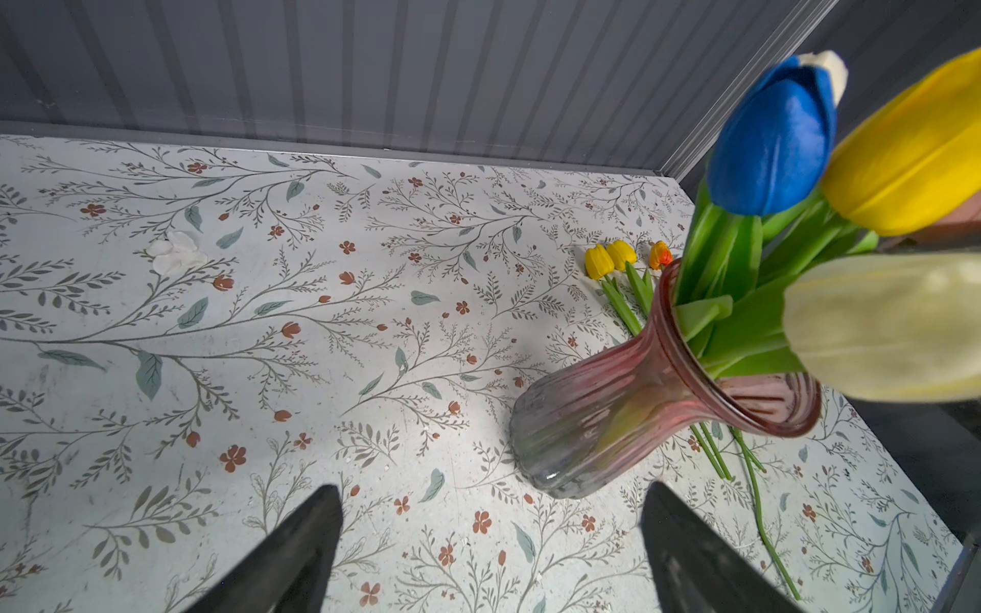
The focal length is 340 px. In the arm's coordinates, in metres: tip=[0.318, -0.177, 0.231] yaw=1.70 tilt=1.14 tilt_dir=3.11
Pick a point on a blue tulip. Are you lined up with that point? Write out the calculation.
Blue tulip: pixel (769, 143)
Going straight down, the gripper lands at: (396, 553)
Offset right in the image ≈ 0.068 m
Offset up in the image ≈ 0.085 m
Image right, in the arm's axes = (cos(yaw), sin(yaw)) = (cos(1.70), sin(1.70)) = (-0.129, 0.992)
Image up, in the arm's axes = (-sin(yaw), cos(yaw)) = (-0.992, -0.129)
Move = offset right × image right + offset up × image up = 0.068 × (-0.129, 0.992) + 0.085 × (-0.992, -0.129) = (-0.093, 0.056) m
Goal = tip + move = (0.318, -0.177) + (-0.093, 0.056) = (0.225, -0.121) m
Length of the move = √((-0.093)² + 0.056²) = 0.109 m
Lined up (within 0.02 m)? 0.109 ≥ 0.02, so no
